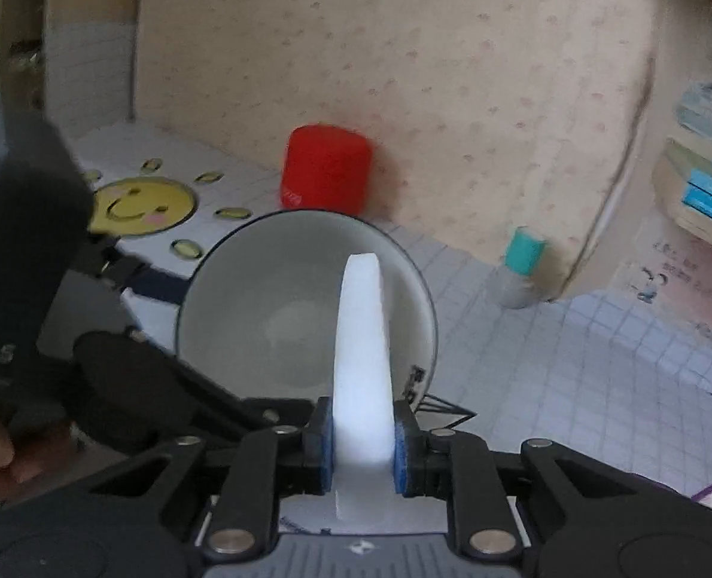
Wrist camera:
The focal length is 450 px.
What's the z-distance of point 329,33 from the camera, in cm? Looks like 38.6 cm.
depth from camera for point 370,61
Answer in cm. Its depth is about 38.2 cm.
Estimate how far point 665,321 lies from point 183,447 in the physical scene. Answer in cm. The distance is about 39.1 cm.
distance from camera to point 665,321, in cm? It's 32.4 cm away.
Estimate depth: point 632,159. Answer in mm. It's 297 mm away.
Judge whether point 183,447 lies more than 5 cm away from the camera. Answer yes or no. yes
